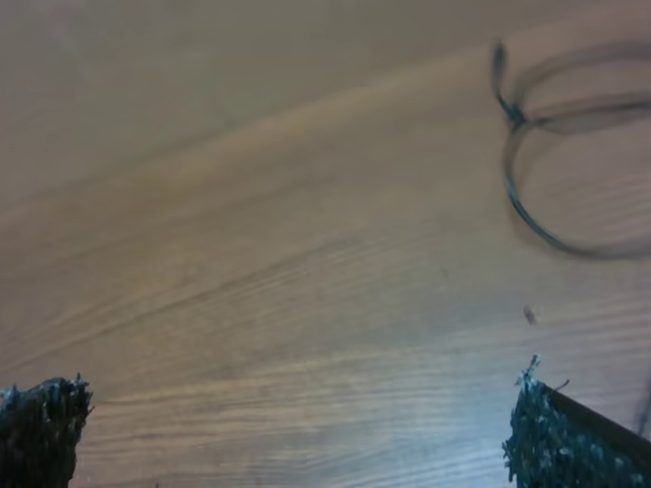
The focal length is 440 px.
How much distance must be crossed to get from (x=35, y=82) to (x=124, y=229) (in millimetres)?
228

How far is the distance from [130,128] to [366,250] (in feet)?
1.359

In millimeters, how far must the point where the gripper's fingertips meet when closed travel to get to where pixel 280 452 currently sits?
251

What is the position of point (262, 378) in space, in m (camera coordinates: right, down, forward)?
(-0.052, 0.110, 0.357)

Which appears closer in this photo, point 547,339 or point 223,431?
point 547,339

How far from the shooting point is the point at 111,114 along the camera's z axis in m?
0.593

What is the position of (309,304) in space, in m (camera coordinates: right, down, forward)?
(-0.014, 0.053, 0.387)

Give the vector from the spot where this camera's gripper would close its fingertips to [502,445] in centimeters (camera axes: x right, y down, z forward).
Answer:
(11.3, 8.9, 18.0)

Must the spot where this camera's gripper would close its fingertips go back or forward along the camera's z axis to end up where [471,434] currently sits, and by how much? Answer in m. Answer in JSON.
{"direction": "forward", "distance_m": 0.189}

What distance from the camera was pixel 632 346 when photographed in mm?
287

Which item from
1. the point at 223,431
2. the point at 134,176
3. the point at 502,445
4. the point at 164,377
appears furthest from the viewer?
the point at 134,176

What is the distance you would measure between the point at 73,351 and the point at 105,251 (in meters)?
0.140

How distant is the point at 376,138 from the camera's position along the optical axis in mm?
498

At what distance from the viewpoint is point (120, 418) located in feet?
1.237

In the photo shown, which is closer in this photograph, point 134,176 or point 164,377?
point 164,377

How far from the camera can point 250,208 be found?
1.629 ft

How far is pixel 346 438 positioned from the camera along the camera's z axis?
307mm

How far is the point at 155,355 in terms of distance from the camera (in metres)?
0.408

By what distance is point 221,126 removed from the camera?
617 millimetres

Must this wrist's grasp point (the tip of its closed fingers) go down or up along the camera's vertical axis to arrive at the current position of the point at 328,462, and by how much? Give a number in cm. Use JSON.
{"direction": "down", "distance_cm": 11.5}

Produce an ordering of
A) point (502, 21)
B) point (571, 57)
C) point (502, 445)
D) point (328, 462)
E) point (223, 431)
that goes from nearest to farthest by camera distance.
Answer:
point (502, 445)
point (328, 462)
point (223, 431)
point (571, 57)
point (502, 21)

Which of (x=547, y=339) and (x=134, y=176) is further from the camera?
(x=134, y=176)

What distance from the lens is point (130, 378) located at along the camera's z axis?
400 millimetres

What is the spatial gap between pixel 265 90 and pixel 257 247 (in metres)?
0.244

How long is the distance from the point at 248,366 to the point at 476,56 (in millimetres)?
439

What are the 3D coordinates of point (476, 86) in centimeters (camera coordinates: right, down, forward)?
(16.7, -17.6, 49.6)

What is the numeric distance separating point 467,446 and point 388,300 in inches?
4.84
